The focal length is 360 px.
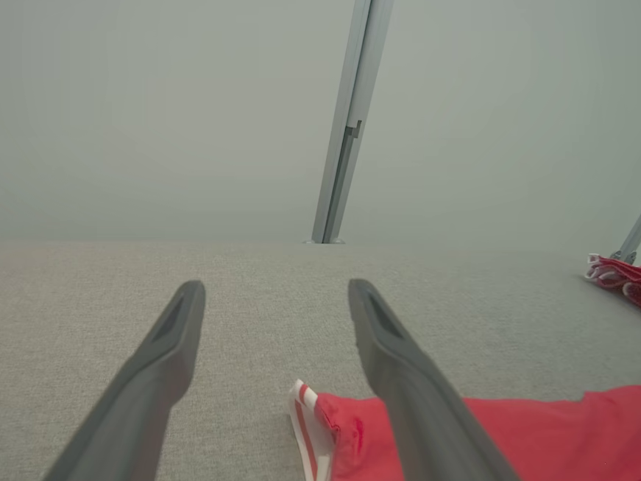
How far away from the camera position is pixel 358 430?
0.191 metres

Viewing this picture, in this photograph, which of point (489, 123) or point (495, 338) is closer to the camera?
point (495, 338)

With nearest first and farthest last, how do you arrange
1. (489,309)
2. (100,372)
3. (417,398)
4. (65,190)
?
(417,398), (100,372), (489,309), (65,190)

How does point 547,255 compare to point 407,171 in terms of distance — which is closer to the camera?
point 547,255

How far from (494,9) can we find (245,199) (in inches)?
23.92

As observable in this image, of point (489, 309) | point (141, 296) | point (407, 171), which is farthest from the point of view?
point (407, 171)

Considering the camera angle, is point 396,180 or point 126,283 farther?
point 396,180

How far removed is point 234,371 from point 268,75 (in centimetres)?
54.4

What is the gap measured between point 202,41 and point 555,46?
71.9 centimetres

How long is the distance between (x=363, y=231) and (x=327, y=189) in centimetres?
15.4

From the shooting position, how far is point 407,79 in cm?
73.9

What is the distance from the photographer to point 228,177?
2.273ft

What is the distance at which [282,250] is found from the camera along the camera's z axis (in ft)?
1.481

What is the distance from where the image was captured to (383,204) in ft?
2.810

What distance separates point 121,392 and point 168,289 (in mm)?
290

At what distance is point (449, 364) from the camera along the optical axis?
30.7cm

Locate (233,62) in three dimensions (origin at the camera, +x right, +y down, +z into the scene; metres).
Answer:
(-0.149, -0.305, 0.608)

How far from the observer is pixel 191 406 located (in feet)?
0.729

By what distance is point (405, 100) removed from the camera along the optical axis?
75.8cm

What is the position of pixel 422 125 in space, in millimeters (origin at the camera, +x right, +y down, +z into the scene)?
(212, -241, 793)

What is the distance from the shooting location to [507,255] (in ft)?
1.910

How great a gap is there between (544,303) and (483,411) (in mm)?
249

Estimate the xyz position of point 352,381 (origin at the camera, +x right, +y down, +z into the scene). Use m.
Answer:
(0.022, 0.102, 0.267)
